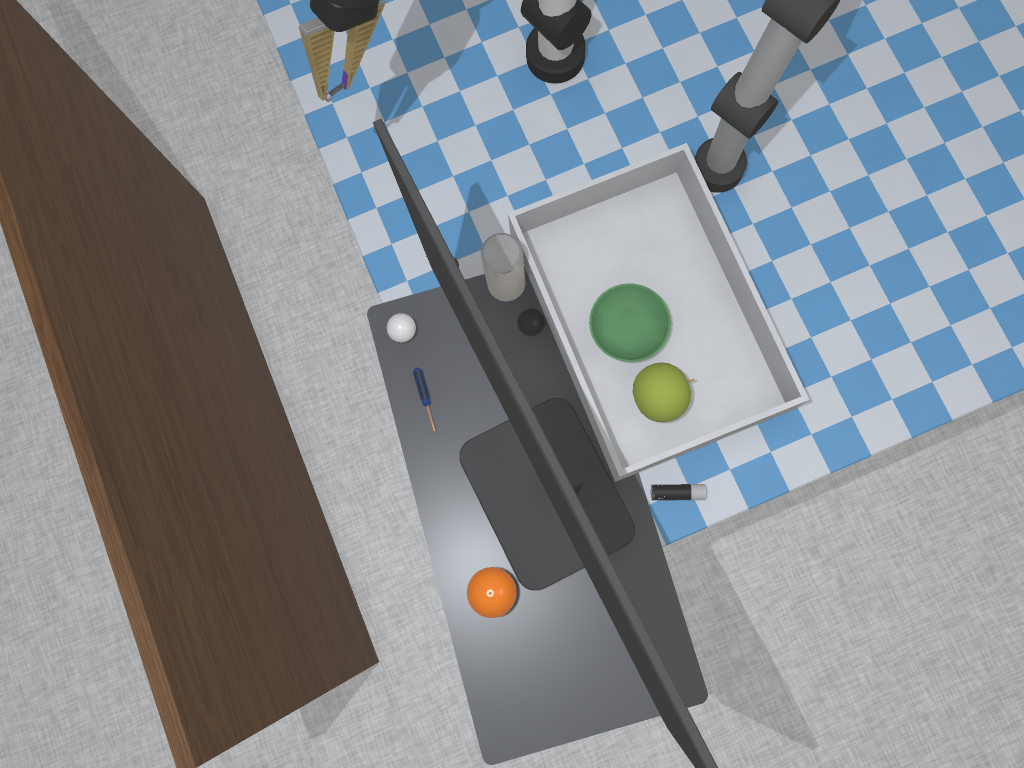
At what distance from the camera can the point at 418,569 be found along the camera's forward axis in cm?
202.4

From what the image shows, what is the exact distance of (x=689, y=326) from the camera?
1.24 meters

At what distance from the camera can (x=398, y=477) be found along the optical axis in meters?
2.07

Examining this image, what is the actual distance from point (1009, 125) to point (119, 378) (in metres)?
1.29

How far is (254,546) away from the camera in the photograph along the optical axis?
146.7cm

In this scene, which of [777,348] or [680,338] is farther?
[680,338]

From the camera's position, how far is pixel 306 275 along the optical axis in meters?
2.17

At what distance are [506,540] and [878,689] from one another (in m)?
1.18

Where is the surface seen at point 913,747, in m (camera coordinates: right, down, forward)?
(0.852, 0.772, 1.908)

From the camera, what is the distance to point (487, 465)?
1203mm

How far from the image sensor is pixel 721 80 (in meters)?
1.31

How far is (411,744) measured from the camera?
6.402 ft

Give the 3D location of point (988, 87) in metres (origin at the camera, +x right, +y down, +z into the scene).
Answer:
(0.684, -0.426, 1.290)

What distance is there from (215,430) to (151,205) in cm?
49.9

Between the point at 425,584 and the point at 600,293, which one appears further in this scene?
the point at 425,584

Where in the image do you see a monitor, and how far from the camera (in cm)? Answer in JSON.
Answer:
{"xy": [524, 494], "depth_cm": 119.4}

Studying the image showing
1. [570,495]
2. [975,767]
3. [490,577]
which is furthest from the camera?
[975,767]

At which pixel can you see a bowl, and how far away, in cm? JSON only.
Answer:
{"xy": [630, 322], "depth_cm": 123.6}

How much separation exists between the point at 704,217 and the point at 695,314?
13.4cm
